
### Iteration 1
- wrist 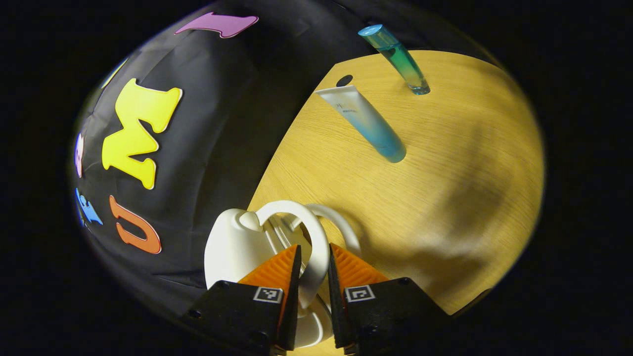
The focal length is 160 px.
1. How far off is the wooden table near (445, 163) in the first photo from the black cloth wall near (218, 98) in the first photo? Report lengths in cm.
49.9
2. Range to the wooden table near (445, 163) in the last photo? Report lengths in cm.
14.2

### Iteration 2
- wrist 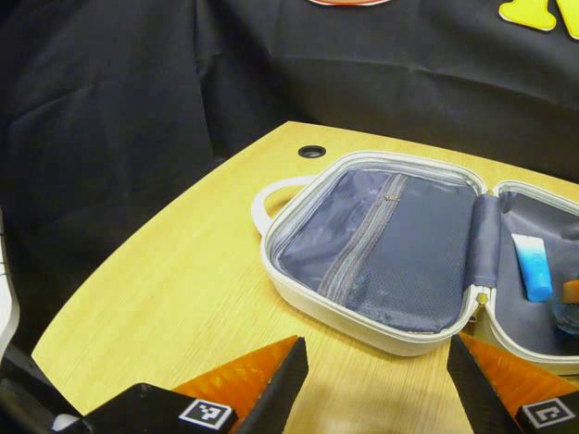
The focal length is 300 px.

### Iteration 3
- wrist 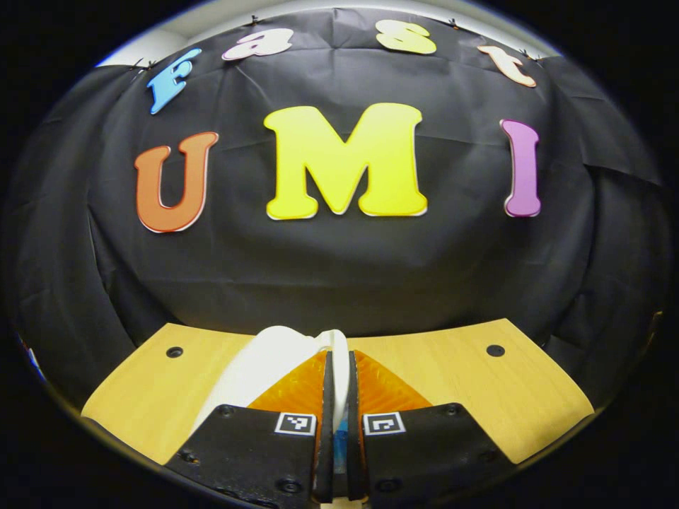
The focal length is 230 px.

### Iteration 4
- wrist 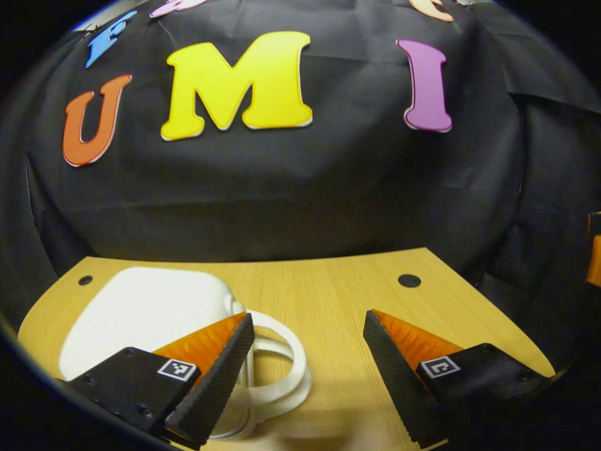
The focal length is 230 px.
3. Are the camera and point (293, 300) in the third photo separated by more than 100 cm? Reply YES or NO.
NO
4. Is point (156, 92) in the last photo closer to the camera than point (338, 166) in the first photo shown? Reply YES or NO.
NO
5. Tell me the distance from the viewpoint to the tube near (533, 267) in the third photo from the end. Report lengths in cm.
25.4
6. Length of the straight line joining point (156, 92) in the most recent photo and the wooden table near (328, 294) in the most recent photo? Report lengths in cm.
65.1
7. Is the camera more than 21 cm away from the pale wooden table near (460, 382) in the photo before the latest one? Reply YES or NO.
YES
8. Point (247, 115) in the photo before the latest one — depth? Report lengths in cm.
40.8
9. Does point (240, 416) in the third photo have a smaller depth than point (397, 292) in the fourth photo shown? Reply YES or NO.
YES
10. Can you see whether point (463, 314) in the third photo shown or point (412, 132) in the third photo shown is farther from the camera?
point (463, 314) in the third photo shown
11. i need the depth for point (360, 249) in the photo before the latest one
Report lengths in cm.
47.3
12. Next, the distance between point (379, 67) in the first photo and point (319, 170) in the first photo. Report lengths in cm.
32.3
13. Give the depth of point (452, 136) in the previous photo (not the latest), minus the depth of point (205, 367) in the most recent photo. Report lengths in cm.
33.0
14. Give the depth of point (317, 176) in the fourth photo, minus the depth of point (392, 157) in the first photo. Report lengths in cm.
27.7
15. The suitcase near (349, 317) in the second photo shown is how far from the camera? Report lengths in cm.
22.0
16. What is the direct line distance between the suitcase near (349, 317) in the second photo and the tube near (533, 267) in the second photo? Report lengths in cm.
23.7
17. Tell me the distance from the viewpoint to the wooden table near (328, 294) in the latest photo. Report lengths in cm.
40.5
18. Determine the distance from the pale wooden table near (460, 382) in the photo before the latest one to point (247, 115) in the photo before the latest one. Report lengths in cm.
82.5
